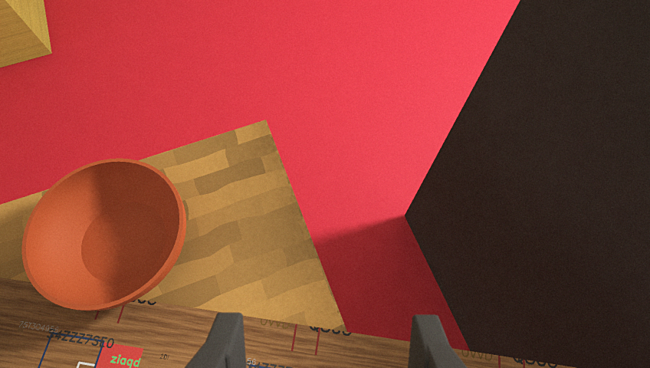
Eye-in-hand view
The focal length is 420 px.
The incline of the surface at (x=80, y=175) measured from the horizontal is 83 deg.
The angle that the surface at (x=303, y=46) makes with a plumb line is 90 deg.
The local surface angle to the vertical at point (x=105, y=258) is 90 deg.
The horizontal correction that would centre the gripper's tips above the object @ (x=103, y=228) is 21 cm.
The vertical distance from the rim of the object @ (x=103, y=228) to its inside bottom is 4 cm.
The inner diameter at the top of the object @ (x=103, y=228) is 13 cm.
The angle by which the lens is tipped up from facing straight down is 24 deg.
